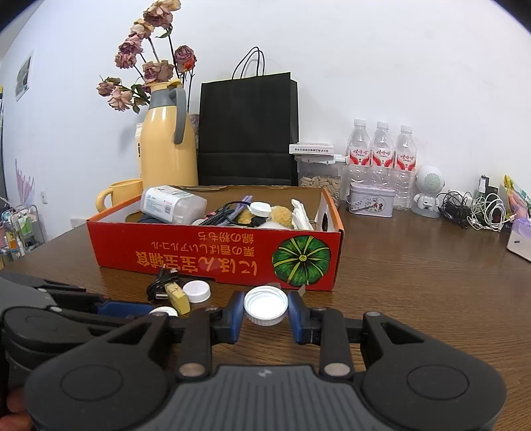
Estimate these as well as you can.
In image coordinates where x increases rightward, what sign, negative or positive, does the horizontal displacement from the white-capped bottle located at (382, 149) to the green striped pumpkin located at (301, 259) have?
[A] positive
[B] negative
B
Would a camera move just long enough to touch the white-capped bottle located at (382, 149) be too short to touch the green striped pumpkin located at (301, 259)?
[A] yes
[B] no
B
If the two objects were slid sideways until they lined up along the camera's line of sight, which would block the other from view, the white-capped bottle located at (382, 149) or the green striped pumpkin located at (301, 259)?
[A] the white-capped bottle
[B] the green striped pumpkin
B
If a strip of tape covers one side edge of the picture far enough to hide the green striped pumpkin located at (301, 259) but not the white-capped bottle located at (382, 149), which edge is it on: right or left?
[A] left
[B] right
A
